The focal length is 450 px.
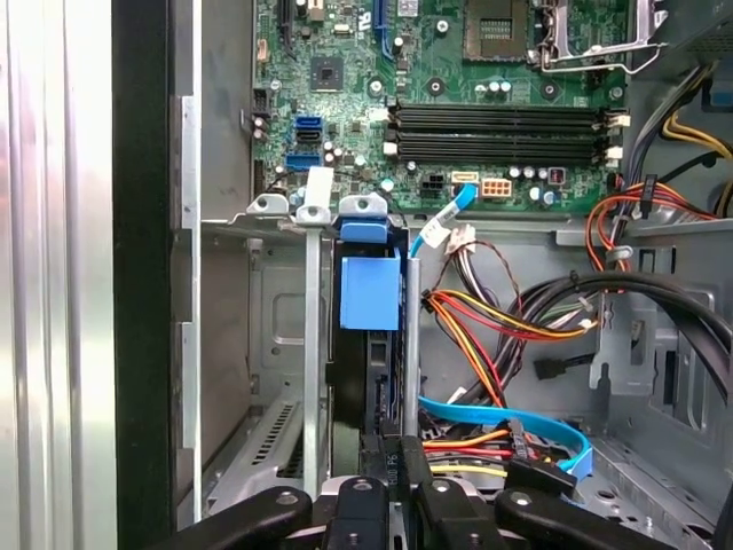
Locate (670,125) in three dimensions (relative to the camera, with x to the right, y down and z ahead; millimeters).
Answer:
(184, -94, 270)

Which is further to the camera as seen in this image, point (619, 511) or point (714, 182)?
point (714, 182)

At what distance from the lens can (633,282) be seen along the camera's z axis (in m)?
0.24

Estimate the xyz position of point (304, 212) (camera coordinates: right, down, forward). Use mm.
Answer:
(-22, -24, 162)

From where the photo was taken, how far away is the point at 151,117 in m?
0.15

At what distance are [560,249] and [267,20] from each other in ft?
0.82

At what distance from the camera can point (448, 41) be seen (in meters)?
0.30

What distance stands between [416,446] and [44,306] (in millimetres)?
317

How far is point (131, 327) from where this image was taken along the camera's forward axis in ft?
0.49

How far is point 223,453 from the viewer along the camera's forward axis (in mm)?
234

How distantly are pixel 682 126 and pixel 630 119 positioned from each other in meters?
0.05

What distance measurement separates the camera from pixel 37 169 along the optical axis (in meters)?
0.32

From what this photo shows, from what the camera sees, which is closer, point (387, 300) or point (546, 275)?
point (387, 300)

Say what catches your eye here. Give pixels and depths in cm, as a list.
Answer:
- metal drive cage [269, 345]: 32.2 cm
- disk [369, 345]: 17.0 cm

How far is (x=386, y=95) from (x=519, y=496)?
0.26 m

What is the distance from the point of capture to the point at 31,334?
32.9 cm

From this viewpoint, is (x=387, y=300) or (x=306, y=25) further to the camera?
(x=306, y=25)

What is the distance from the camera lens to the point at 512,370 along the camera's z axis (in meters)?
0.26
